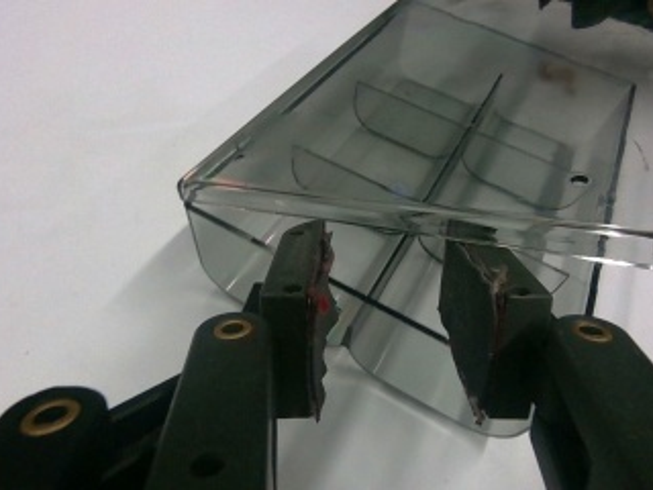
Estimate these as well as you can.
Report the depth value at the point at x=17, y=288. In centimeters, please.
Roughly 16.5 centimeters.
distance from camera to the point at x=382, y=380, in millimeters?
The point at x=382, y=380 sits about 154 millimeters away.
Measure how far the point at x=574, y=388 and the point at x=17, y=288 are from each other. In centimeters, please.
Best guess: 18.0 centimeters.
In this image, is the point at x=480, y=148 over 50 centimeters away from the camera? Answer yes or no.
No.
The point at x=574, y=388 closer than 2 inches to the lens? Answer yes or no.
No.
